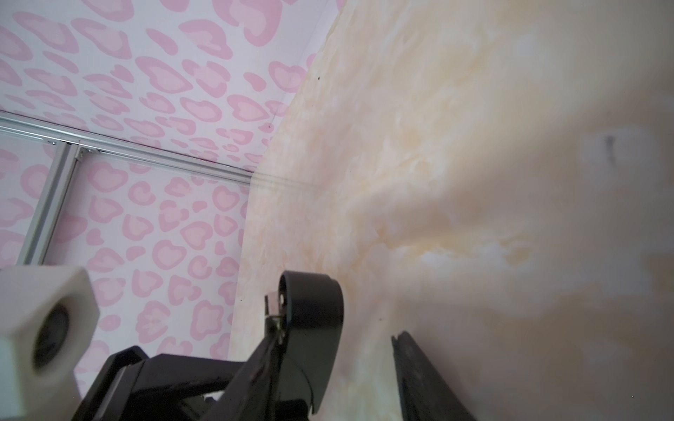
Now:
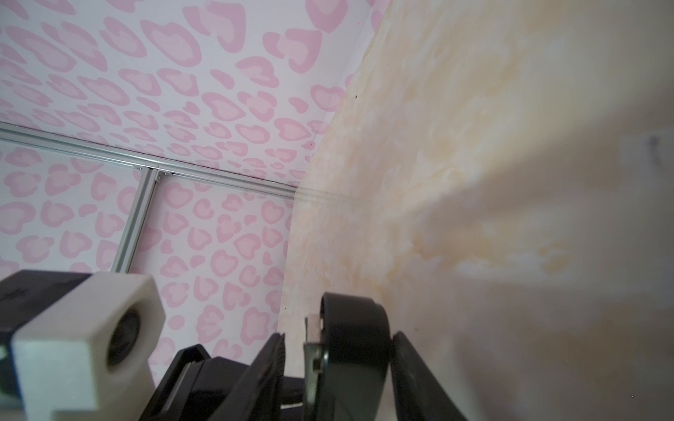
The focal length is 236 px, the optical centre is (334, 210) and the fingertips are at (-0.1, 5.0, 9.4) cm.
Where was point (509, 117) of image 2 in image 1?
[477, 109]
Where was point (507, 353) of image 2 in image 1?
[469, 340]
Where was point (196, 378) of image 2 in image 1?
[136, 379]
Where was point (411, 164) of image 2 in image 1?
[377, 153]
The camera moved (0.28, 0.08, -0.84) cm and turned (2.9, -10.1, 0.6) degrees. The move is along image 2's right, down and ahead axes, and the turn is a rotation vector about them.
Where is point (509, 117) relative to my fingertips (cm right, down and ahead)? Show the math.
Same point in image 1: (477, 109)
Lens distortion: small
Without the rotation = (477, 109) rotated by (-2.9, 10.1, -0.6) degrees = (536, 108)
Shift in x = 536 − 509 = 27 px
Pixels from centre = 536 − 334 = 202 px
Depth = (focal length × move right − pixels from centre × move ahead) ÷ shift = (236 × 0.28 − 202 × (-0.84)) ÷ 27 = (66.08 − (-169.68)) ÷ 27 = 235.76 ÷ 27 = 8.7 cm
Right of the camera = (x − centre x) × depth ÷ focal length = (509 − 334) × 8.7 ÷ 236 = 6.5 cm
Down from the camera = (y − centre y) × depth ÷ focal length = (117 − 210) × 8.7 ÷ 236 = -3.4 cm
Offset = (right, down, depth) − fingertips = (6.5, -3.4, 8.7) − (-0.1, 5.0, 9.4) = (6.6, -8.4, -0.7) cm
Between the fingers? no
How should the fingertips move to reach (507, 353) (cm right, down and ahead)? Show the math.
Same point in image 1: (469, 340)
Lens distortion: small
Without the rotation = (469, 340) rotated by (-2.9, 10.1, -0.6) degrees = (539, 373)
Shift in x = 539 − 507 = 32 px
Pixels from centre = 539 − 334 = 205 px
Depth = (focal length × move right − pixels from centre × move ahead) ÷ shift = (236 × 0.28 − 205 × (-0.84)) ÷ 32 = (66.08 − (-172.2)) ÷ 32 = 238.28 ÷ 32 = 7.4 cm
Right of the camera ≈ 5.5 cm
Down from the camera ≈ 4.2 cm
Offset = (right, down, depth) − fingertips = (5.5, 4.2, 7.4) − (-0.1, 5.0, 9.4) = (5.6, -0.8, -2.0) cm
Between the fingers? no
